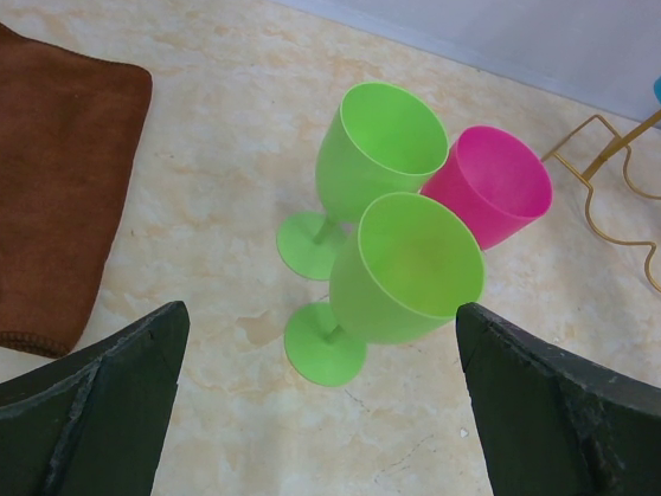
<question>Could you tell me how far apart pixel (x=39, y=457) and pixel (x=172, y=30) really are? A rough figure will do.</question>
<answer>55 centimeters</answer>
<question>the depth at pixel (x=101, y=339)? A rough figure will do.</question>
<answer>33 centimeters</answer>
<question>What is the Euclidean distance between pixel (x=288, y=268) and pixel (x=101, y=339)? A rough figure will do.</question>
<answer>16 centimeters</answer>
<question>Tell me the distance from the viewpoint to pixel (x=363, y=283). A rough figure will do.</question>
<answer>26 centimeters</answer>
